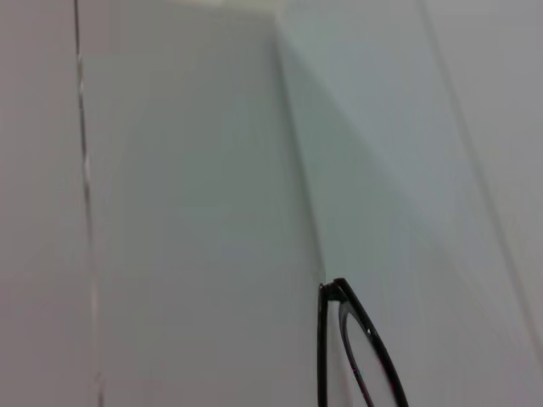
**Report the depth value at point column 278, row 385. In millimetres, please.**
689 millimetres

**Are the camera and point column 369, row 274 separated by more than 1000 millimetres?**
Nope

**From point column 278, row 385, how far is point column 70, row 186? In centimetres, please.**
38 centimetres

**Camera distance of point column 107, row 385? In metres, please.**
0.60 metres

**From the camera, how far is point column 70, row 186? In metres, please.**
0.68 metres

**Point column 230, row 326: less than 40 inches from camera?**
Yep

